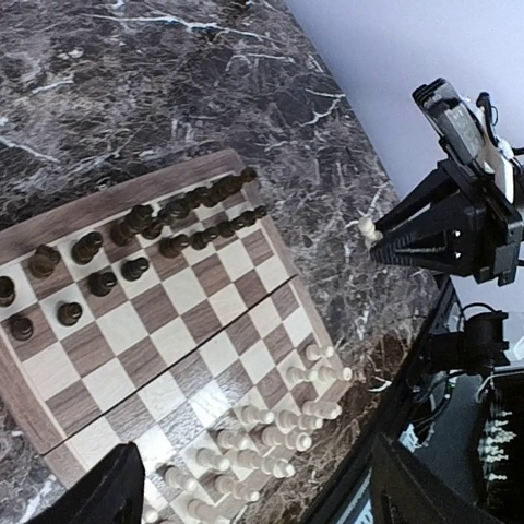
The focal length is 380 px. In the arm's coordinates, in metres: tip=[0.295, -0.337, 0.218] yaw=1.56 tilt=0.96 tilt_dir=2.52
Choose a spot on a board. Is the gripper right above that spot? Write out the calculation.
Board: pixel (195, 341)
Spot straight below the gripper: (89, 410)
Gap right in the picture ≈ 0.083 m
Gap up in the picture ≈ 0.056 m
Picture right, in the arm's axes = (cos(yaw), sin(yaw)) = (cos(1.56), sin(1.56)) = (0.011, 1.000)
Picture up, in the arm's axes = (-sin(yaw), cos(yaw)) = (-1.000, 0.011)
Move = gap right × picture right + gap up × picture up = 0.083 × (0.011, 1.000) + 0.056 × (-1.000, 0.011) = (-0.055, 0.084) m
Target = tip + move = (0.295, -0.337) + (-0.055, 0.084) = (0.240, -0.253) m
Length of the move = √((-0.055)² + 0.084²) = 0.100 m
Lined up (within 0.02 m)? 0.100 ≥ 0.02, so no
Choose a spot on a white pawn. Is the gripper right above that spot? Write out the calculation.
White pawn: pixel (207, 459)
Spot straight below the gripper: (89, 410)
Gap right in the picture ≈ 0.092 m
Gap up in the picture ≈ -0.038 m
Picture right, in the arm's axes = (cos(yaw), sin(yaw)) = (cos(1.56), sin(1.56)) = (0.011, 1.000)
Picture up, in the arm's axes = (-sin(yaw), cos(yaw)) = (-1.000, 0.011)
Move = gap right × picture right + gap up × picture up = 0.092 × (0.011, 1.000) + (-0.038) × (-1.000, 0.011) = (0.039, 0.092) m
Target = tip + move = (0.295, -0.337) + (0.039, 0.092) = (0.334, -0.245) m
Length of the move = √(0.039² + 0.092²) = 0.100 m
Lined up (within 0.02 m)? 0.100 ≥ 0.02, so no
